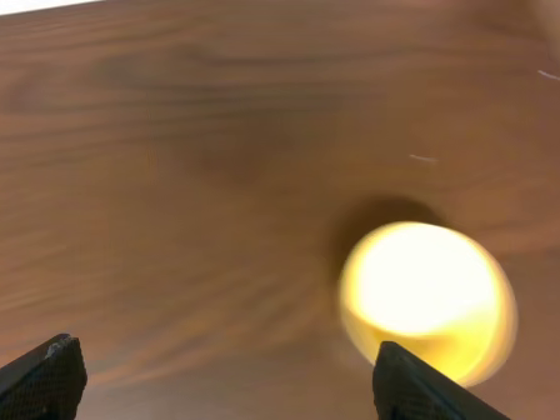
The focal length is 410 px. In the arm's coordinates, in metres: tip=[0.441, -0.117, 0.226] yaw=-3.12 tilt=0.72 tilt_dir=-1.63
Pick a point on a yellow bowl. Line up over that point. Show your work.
Yellow bowl: pixel (428, 300)
Where the gripper would land: (201, 352)
Offset right in the image ≈ 0.189 m
Offset up in the image ≈ 0.042 m
Image right, in the arm's axes = (cos(yaw), sin(yaw)) = (cos(-3.12), sin(-3.12)) = (-1.000, -0.022)
Image up, in the arm's axes = (-sin(yaw), cos(yaw)) = (0.022, -1.000)
Move = offset right * image right + offset up * image up = 0.189 * (-1.000, -0.022) + 0.042 * (0.022, -1.000) = (-0.188, -0.046) m
Goal = tip + move = (0.441, -0.117) + (-0.188, -0.046) = (0.253, -0.163) m
Distance to move = sqrt((-0.188)^2 + (-0.046)^2) = 0.194 m
Lined up before moving (within 0.02 m)? 0.194 >= 0.02, so no
